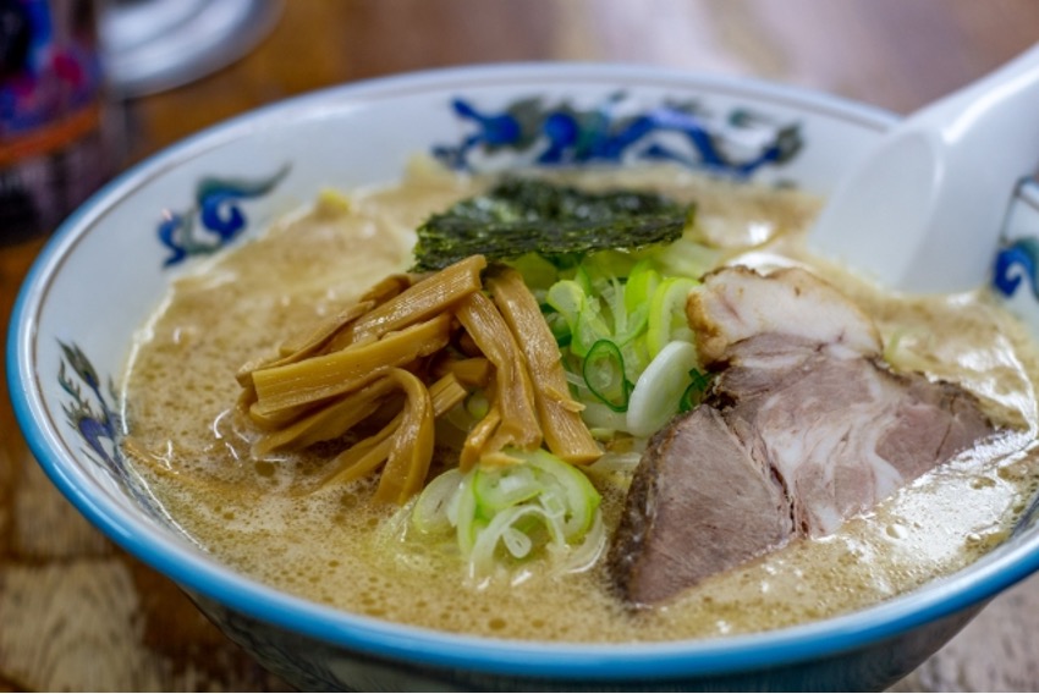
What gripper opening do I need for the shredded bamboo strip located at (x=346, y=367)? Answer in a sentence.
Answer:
I'd put it at 0.3 inches.
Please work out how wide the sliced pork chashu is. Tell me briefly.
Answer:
2.5 inches wide.
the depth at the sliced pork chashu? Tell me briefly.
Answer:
12.5 inches from the camera.
